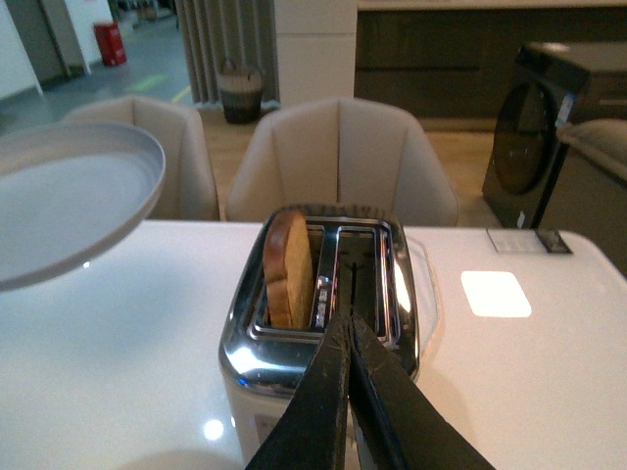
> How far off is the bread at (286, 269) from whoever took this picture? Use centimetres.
Approximately 31.5 centimetres.
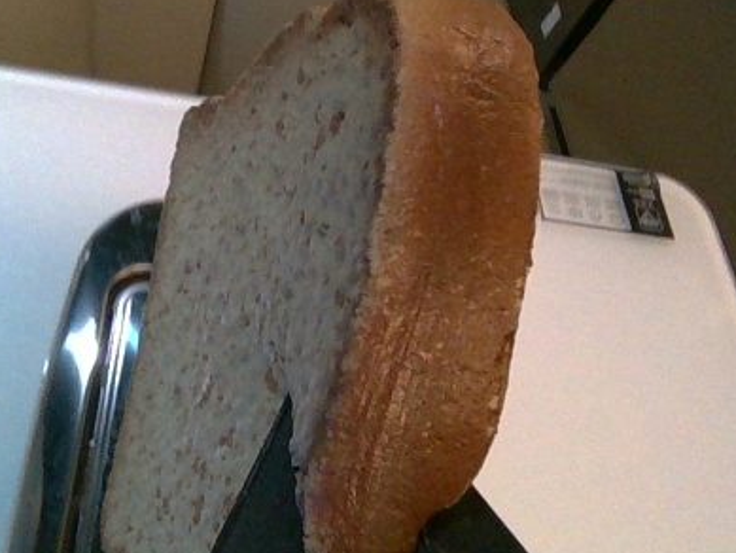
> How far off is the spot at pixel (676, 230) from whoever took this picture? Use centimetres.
Approximately 72.0 centimetres.
